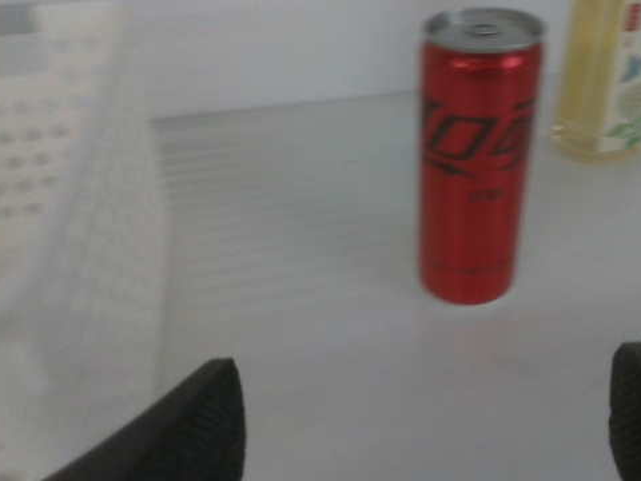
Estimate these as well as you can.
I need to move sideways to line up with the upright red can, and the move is 0.03m to the right.
